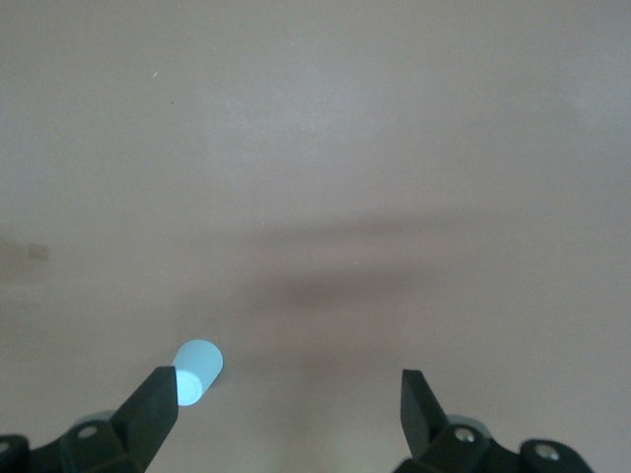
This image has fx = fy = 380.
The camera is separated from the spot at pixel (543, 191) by 57.5 cm.
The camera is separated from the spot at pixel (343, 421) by 64.7 cm.
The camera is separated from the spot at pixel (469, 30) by 53.0 cm.
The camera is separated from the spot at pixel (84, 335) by 61.5 cm.
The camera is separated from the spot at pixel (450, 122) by 55.4 cm.
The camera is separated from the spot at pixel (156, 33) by 52.8 cm.
